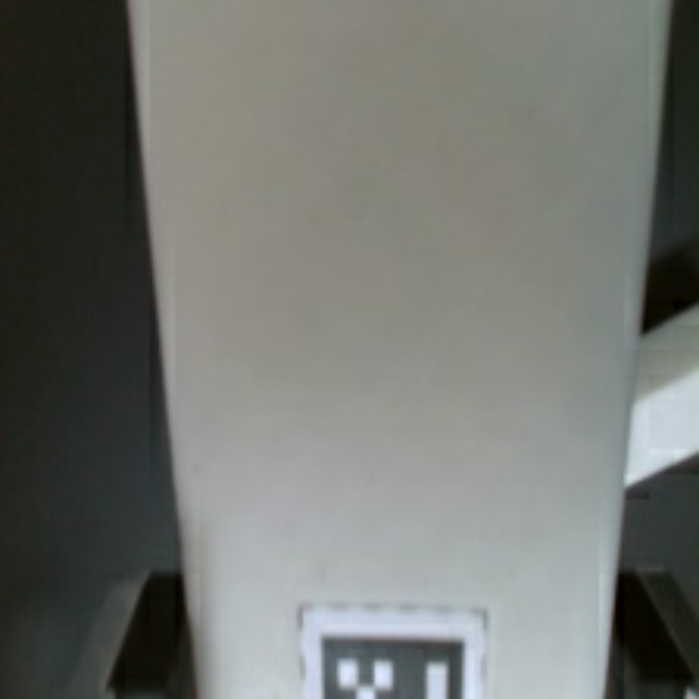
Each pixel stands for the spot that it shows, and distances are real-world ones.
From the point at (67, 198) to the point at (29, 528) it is 0.124 metres.
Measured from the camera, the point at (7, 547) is 0.300 metres away.
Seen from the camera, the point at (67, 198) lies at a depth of 0.246 metres.
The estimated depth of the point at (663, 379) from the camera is 0.196 metres.
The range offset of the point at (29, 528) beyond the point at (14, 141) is 0.050 metres.
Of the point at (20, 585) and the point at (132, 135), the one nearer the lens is the point at (132, 135).
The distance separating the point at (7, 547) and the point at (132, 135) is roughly 0.176 metres.
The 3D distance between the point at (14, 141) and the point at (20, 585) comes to 0.157 metres.
